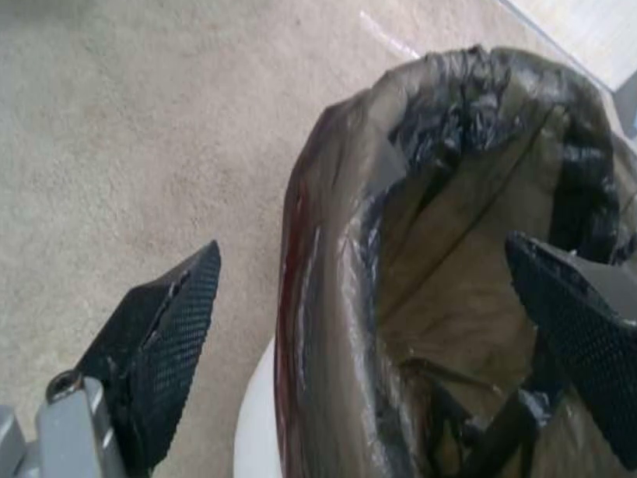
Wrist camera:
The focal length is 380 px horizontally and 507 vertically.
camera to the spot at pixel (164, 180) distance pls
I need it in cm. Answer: approx. 38.1 cm
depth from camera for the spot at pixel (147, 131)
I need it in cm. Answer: approx. 39.1 cm
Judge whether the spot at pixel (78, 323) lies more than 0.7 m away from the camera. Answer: no
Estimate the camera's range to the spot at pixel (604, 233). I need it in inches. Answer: approx. 9.0 in
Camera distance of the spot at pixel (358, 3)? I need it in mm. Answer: approx. 652 mm
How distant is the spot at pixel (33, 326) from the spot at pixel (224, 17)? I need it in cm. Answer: approx. 35.2 cm
